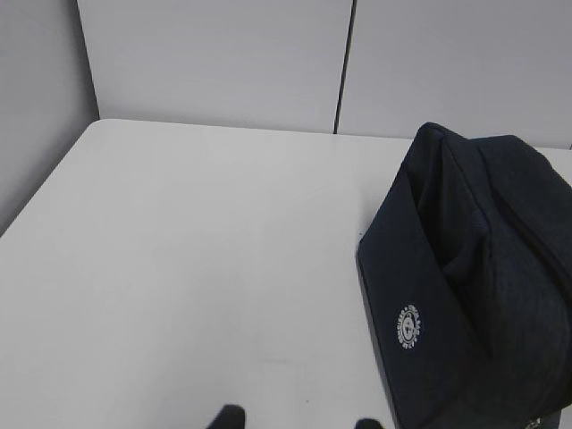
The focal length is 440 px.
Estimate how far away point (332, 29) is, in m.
0.556
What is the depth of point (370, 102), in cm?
62.7
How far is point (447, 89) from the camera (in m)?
0.611
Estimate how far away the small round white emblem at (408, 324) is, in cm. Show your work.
Physical span ≈ 3.3 cm
Edge pixels: (408, 305), (408, 349)
Span in pixels = 349 − 305 = 44 px
Depth = focal length × physical span / span in pixels = 440 × 3.3 / 44 = 33.0 cm
